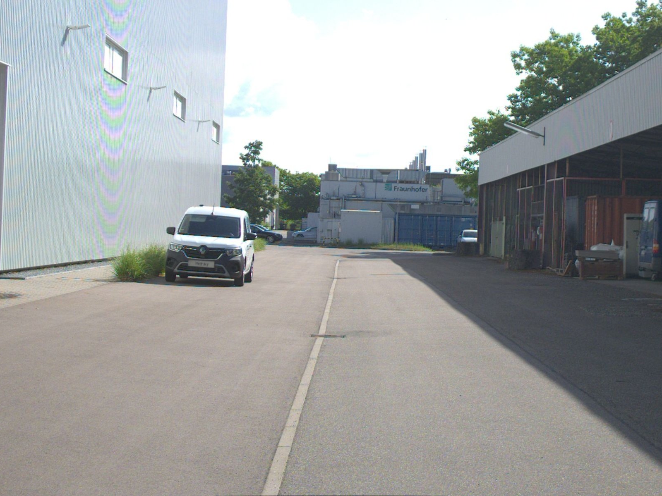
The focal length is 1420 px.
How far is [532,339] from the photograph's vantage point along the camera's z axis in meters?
19.2

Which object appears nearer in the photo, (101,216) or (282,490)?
(282,490)

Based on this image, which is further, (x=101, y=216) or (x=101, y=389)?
(x=101, y=216)

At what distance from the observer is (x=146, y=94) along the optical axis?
151 ft

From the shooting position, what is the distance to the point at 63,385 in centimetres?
1248

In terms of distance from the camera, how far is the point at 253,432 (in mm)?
10251

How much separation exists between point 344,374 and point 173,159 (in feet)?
130

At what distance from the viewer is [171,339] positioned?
1779 cm

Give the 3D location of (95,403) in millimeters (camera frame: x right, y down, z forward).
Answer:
(-1892, 1243, 11368)

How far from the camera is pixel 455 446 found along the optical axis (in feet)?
32.7

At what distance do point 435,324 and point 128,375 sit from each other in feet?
30.1

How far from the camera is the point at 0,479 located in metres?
7.99

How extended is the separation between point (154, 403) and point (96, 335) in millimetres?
6153

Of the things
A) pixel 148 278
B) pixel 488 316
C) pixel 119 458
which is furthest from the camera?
pixel 148 278

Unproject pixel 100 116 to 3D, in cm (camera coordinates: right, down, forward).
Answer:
(-627, -356, 3858)

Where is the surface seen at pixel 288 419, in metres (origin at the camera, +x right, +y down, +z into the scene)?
(-0.33, 1.34, 11.16)

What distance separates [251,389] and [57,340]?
4360mm

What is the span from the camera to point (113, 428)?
1009 centimetres

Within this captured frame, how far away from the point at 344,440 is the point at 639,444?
2.09 meters

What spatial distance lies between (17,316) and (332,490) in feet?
39.9

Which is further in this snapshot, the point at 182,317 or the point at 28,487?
the point at 182,317

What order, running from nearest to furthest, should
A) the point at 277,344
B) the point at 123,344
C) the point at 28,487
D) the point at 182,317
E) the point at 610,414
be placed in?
the point at 28,487 < the point at 610,414 < the point at 123,344 < the point at 277,344 < the point at 182,317

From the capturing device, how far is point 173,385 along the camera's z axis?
1308 cm
